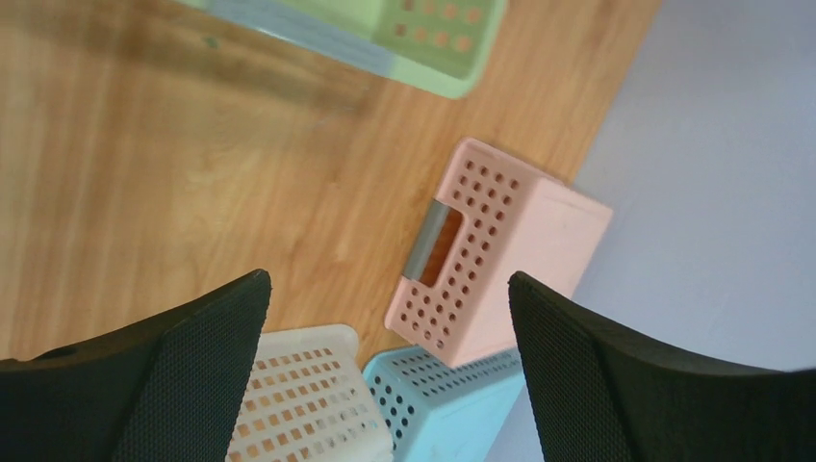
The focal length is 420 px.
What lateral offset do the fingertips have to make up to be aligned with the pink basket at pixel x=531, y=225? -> right by 11.7 centimetres
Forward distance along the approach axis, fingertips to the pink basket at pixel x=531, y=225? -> about 15.5 centimetres
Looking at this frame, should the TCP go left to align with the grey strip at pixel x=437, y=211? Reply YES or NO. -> NO
